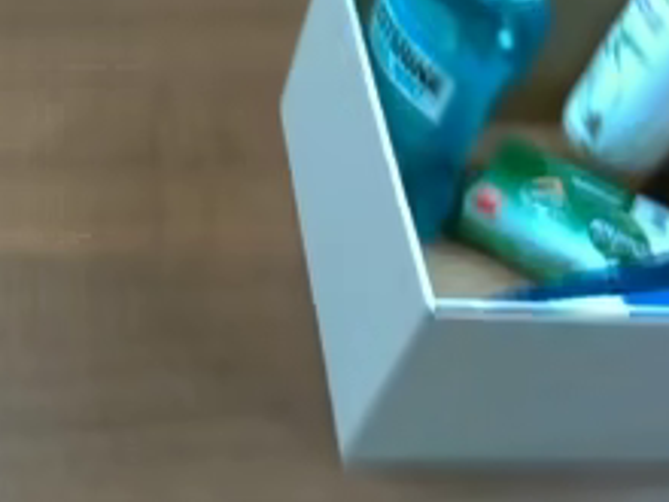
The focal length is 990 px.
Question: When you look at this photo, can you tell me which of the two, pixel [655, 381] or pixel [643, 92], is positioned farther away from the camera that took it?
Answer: Pixel [643, 92]

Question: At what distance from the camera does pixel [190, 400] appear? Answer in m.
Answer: About 0.370 m

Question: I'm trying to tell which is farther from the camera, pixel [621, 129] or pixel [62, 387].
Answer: Pixel [621, 129]

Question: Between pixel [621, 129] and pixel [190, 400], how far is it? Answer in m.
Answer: About 0.220 m

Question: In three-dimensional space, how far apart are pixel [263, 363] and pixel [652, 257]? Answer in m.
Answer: About 0.168 m

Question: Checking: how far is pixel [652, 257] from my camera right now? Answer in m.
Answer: About 0.435 m

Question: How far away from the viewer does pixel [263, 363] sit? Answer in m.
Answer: About 0.388 m

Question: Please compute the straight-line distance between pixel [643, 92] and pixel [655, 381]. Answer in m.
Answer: About 0.141 m

